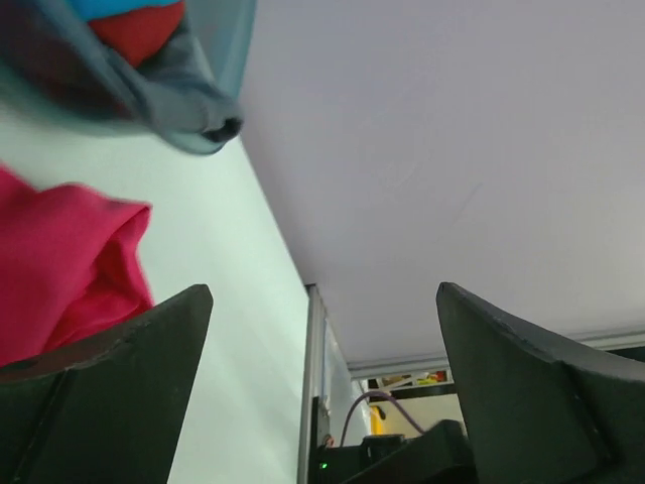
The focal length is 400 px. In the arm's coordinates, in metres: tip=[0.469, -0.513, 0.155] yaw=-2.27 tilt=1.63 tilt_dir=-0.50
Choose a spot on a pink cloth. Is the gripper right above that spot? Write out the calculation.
Pink cloth: pixel (73, 282)
Going straight down, the gripper lands at: (25, 344)
Error right in the picture ≈ -0.014 m (as if seen from straight overhead; perspective puts the point's pixel right of the landing spot)
Error up in the picture ≈ 0.017 m
Picture right, in the arm's axes = (cos(yaw), sin(yaw)) = (cos(-2.27), sin(-2.27)) = (-0.644, -0.765)
Picture up, in the arm's axes = (-sin(yaw), cos(yaw)) = (0.765, -0.644)
Move = error right × picture right + error up × picture up = -0.014 × (-0.644, -0.765) + 0.017 × (0.765, -0.644) = (0.022, 0.000) m
New position = tip + move = (0.469, -0.513) + (0.022, 0.000) = (0.491, -0.513) m
Distance to move = √(0.022² + 0.000²) = 0.022 m
Lined up (within 0.02 m)? 0.022 ≥ 0.02, so no
